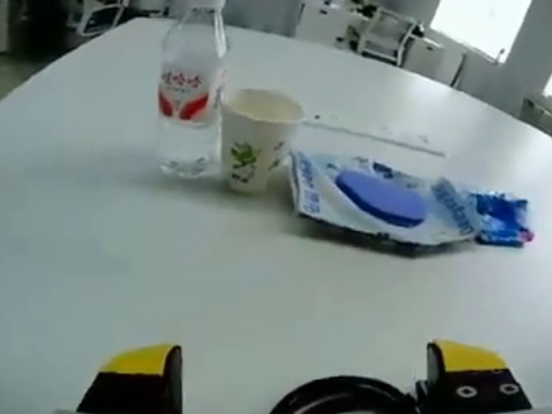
Seen from the camera, the paper cup at (x=260, y=137) lies at a depth of 24.6 centimetres.
Physically, the paper cup at (x=260, y=137) is about 9.3 centimetres in length.
From the image, the width of the paper cup at (x=260, y=137) is estimated at 5.7 centimetres.
